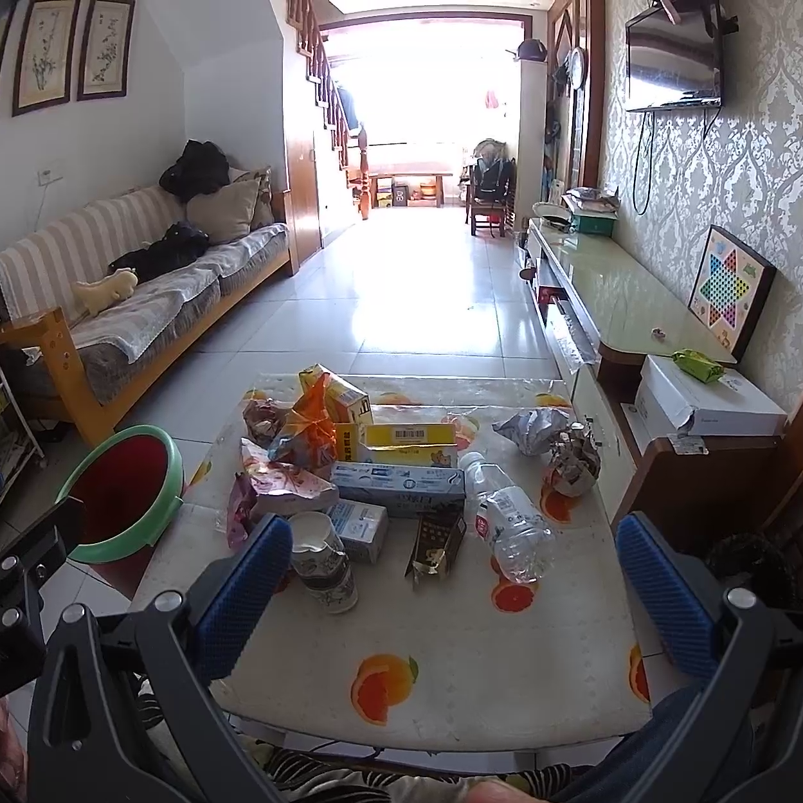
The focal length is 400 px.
Does the dark sachet come in wider than 20 mm?
1. No
2. Yes
2
In camera terms, the target is the blue-white carton seen at 400,483: what left/right, up/down and forward/back move should the paper cup seen at 323,563 make to get there?
1. left 56 mm, down 53 mm, forward 103 mm
2. right 56 mm, up 53 mm, forward 103 mm
3. right 56 mm, down 53 mm, forward 103 mm
4. left 56 mm, up 53 mm, forward 103 mm
2
camera frame: the location of the blue-white carton seen at 400,483 relative to the dark sachet seen at 435,547, as left/right, up/down, forward/back distances?
1. left 38 mm, up 62 mm, forward 28 mm
2. right 38 mm, down 62 mm, forward 28 mm
3. left 38 mm, down 62 mm, forward 28 mm
4. right 38 mm, up 62 mm, forward 28 mm
1
